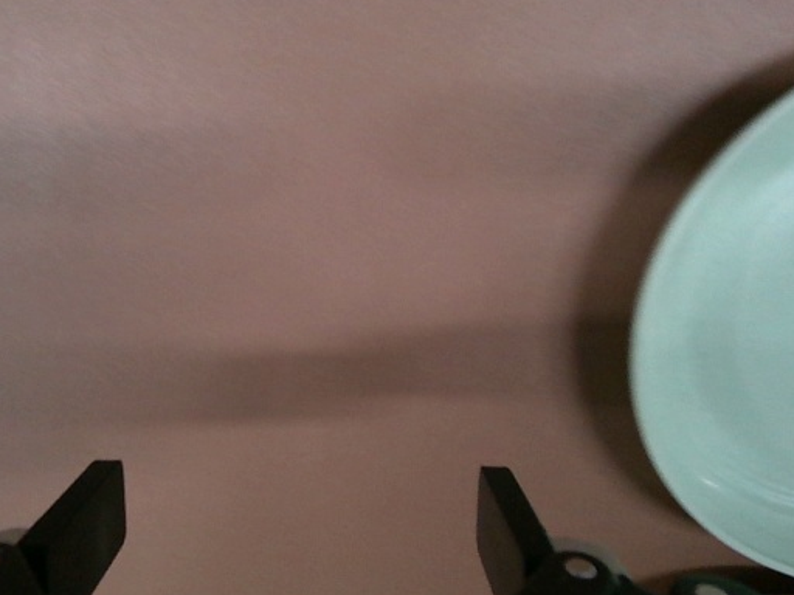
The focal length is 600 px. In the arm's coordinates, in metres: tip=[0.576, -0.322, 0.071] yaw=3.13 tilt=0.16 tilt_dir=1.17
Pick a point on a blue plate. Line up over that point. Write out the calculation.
Blue plate: pixel (732, 316)
Where the gripper would land: (324, 383)
Gap right in the image ≈ 0.146 m
Gap up in the image ≈ 0.031 m
Image right, in the arm's axes = (cos(yaw), sin(yaw)) = (cos(3.13), sin(3.13)) = (-1.000, 0.012)
Image up, in the arm's axes = (-sin(yaw), cos(yaw)) = (-0.012, -1.000)
Move = gap right × image right + gap up × image up = 0.146 × (-1.000, 0.012) + 0.031 × (-0.012, -1.000) = (-0.146, -0.029) m
Goal = tip + move = (0.576, -0.322) + (-0.146, -0.029) = (0.430, -0.351) m
Length of the move = √((-0.146)² + (-0.029)²) = 0.149 m
Already lined up (within 0.02 m)? 0.149 ≥ 0.02, so no
